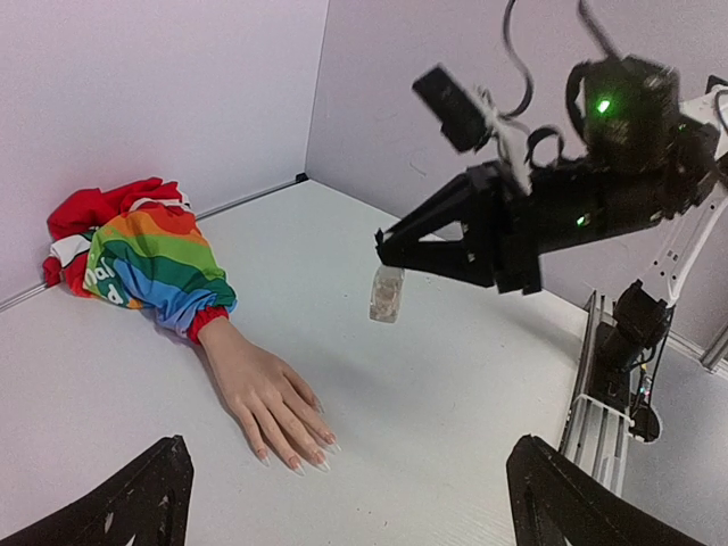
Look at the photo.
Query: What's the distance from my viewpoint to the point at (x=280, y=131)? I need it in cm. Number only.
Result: 84.7
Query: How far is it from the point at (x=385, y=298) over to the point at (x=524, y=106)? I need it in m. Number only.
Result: 0.528
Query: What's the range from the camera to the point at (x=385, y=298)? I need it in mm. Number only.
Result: 314
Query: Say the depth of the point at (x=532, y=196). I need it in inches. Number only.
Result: 8.9
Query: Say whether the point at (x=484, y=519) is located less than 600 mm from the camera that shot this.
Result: Yes.
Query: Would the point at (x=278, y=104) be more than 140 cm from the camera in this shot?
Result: No.
